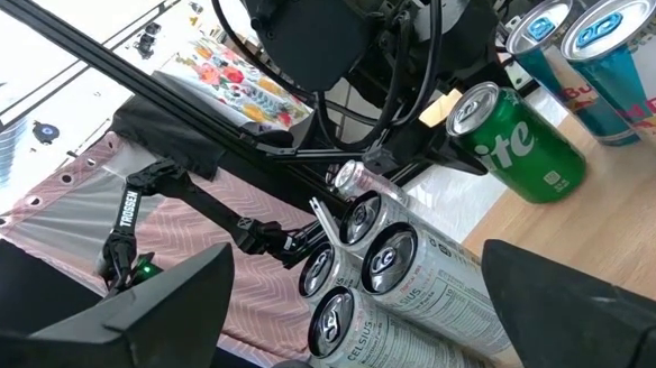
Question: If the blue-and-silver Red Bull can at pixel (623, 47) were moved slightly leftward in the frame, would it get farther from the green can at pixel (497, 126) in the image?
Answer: no

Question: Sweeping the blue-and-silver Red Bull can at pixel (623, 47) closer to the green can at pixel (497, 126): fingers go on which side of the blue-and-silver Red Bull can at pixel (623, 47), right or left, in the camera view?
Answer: right

